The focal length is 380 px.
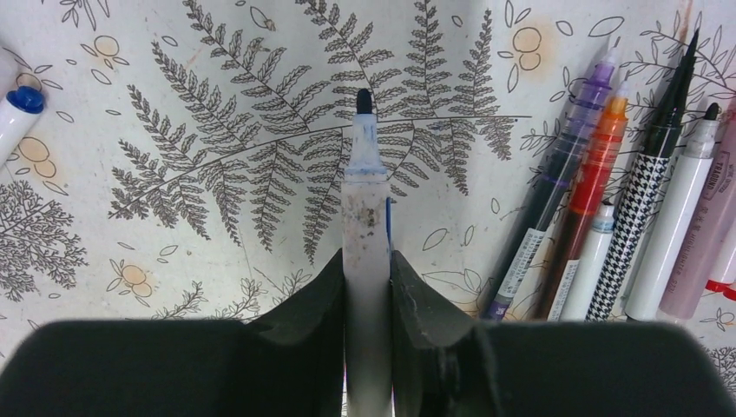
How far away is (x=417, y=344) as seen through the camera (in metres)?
0.062

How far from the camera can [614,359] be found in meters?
0.032

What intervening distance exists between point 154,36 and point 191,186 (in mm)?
52

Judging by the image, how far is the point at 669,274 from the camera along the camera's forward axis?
0.468 ft

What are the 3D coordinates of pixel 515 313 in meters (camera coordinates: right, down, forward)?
(0.061, 0.042, 0.158)

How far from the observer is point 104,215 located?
0.149 meters

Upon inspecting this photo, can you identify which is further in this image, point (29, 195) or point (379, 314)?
point (29, 195)

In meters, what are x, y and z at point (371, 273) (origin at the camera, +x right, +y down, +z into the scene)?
(0.000, 0.018, 0.114)

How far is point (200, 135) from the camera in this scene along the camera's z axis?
5.35 inches

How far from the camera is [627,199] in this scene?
0.437 ft

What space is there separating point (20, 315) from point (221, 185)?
0.400ft

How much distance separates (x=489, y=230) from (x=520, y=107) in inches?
1.84

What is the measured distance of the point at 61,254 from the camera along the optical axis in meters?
0.157

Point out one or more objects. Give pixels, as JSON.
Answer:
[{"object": "blue-tipped pen", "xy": [16, 109]}, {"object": "white pen", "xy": [364, 191]}]

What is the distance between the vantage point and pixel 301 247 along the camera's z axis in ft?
0.497

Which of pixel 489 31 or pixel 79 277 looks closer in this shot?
pixel 489 31

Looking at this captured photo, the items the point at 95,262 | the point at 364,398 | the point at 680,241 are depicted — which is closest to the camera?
the point at 364,398

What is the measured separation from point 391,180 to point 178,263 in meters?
0.096
